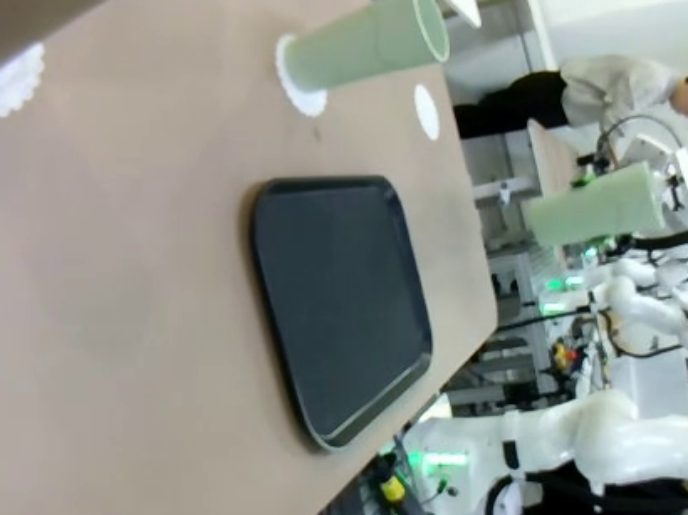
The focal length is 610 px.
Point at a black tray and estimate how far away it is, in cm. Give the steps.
Location: (331, 249)
Edge pixels: (314, 179), (373, 418)
Apparent size = √((373 - 314)² + (418 - 179)²) = 246 px
True size ≈ 26.1 cm
Depth = focal length · true size / apparent size = 610 · 26.1 / 246 = 64.7 cm
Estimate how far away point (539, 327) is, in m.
2.463
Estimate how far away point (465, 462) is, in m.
1.071
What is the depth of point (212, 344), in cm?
44.6
